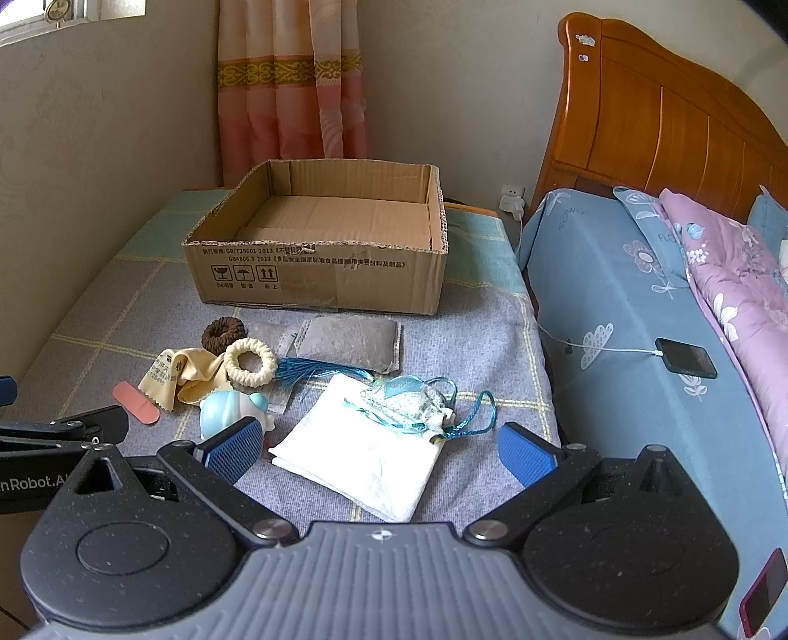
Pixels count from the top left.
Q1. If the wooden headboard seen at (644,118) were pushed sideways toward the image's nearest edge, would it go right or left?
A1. right

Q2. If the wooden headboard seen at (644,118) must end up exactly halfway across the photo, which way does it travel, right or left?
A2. left

